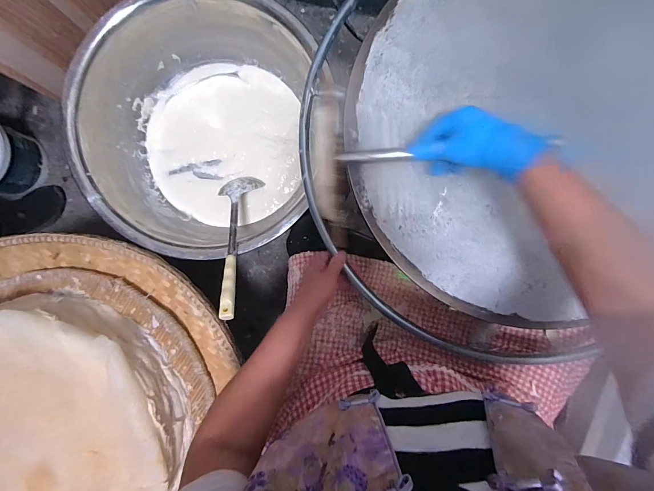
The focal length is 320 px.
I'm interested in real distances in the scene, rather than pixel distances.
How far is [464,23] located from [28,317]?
0.840 meters

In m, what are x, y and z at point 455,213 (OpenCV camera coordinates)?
(0.189, -0.048, 0.467)

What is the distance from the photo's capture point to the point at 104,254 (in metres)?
0.647

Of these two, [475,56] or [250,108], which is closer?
[475,56]

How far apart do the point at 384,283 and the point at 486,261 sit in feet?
0.638

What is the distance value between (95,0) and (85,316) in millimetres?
675

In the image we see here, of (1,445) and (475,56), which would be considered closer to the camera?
(475,56)

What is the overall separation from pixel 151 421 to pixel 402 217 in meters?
0.548

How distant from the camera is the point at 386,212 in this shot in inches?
18.53

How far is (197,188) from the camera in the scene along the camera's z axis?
781 mm

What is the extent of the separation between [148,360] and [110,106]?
0.557 m

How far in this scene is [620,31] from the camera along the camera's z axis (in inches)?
18.43

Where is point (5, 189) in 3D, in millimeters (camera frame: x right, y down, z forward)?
(-928, -162, 913)

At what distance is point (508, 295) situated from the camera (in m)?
0.470

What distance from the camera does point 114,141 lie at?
0.721 metres

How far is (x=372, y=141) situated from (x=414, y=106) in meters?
0.079

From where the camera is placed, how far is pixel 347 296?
0.561m

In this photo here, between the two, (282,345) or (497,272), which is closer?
(282,345)

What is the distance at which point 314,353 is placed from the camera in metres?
0.517

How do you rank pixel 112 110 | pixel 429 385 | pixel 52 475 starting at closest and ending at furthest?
pixel 429 385, pixel 52 475, pixel 112 110

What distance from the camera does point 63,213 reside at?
3.282ft

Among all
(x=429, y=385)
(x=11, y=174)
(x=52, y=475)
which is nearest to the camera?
(x=429, y=385)

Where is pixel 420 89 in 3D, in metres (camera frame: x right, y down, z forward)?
(0.138, -0.229, 0.464)
